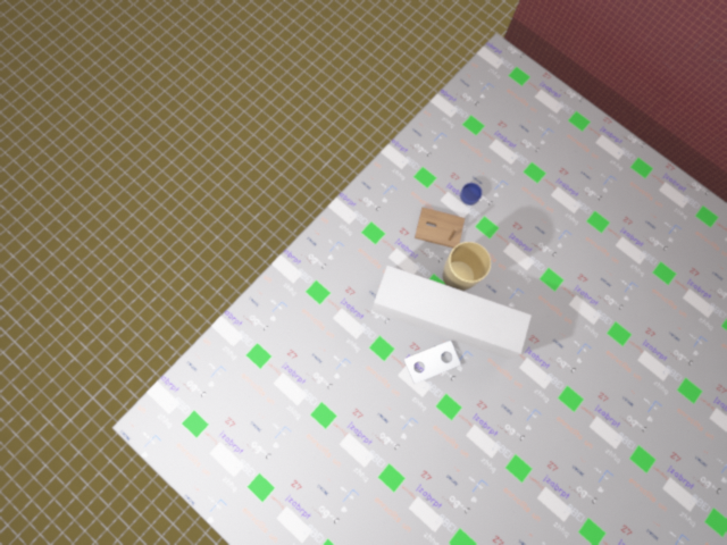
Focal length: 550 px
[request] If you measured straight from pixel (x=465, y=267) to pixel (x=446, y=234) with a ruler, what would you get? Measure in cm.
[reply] 7.0 cm
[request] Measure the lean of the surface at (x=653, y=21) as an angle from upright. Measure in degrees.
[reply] 0 deg
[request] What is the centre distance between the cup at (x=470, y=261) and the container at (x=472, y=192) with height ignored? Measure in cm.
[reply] 16.3 cm
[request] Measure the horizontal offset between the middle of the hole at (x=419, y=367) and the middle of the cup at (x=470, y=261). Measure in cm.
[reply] 18.3 cm
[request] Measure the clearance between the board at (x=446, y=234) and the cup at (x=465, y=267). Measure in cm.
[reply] 2.2 cm
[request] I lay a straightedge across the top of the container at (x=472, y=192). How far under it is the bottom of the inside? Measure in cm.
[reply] 1.6 cm
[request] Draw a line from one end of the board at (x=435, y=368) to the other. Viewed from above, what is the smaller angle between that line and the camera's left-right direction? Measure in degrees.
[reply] 22 deg
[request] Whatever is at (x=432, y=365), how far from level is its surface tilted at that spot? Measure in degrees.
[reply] 0 deg
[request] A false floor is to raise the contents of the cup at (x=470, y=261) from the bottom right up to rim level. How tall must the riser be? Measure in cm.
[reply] 9.3 cm
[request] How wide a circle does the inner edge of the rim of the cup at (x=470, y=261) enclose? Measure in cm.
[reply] 6.7 cm
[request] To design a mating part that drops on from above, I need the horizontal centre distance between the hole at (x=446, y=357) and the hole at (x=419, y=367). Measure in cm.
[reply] 5.2 cm
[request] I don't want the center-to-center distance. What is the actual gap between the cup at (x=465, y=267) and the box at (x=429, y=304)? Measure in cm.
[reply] 1.2 cm
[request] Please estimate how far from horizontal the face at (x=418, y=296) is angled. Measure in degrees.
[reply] 0 deg
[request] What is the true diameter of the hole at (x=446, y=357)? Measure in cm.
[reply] 2.2 cm
